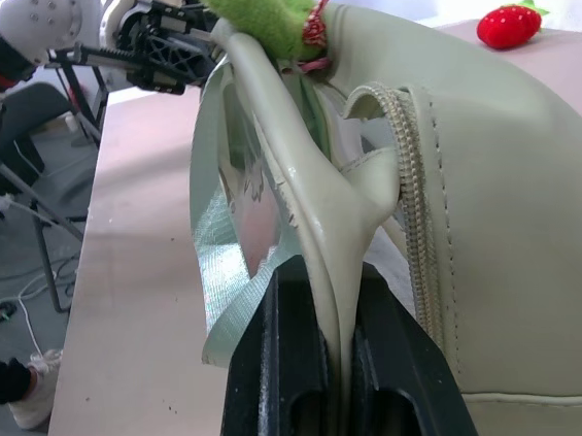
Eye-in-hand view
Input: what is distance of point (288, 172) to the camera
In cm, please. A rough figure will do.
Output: 8
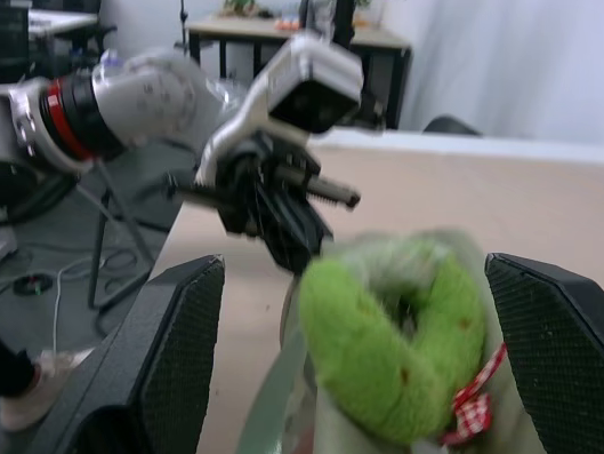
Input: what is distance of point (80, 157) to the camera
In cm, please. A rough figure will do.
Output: 33
